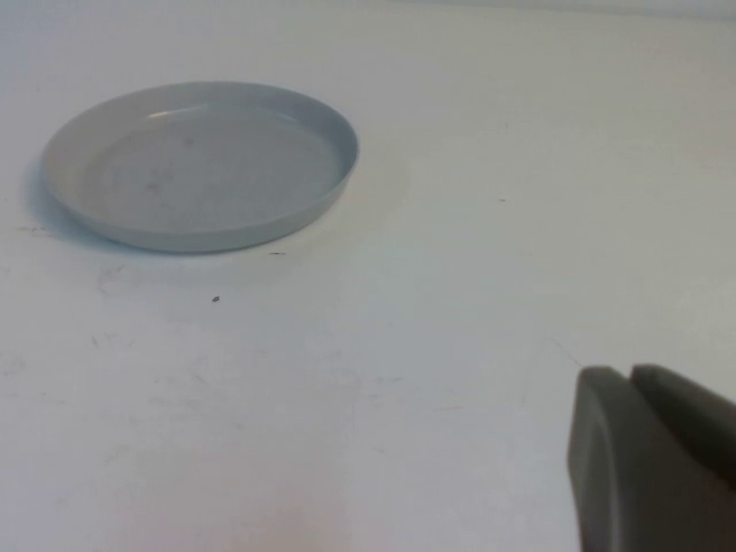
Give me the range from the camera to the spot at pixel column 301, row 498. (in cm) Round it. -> 24
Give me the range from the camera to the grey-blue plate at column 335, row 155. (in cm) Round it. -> 40
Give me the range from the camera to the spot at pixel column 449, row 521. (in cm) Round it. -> 23
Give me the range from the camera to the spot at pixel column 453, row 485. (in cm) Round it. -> 25
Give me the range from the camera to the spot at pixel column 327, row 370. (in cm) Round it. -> 28
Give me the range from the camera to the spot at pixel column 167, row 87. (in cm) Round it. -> 43
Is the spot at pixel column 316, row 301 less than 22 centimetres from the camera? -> no
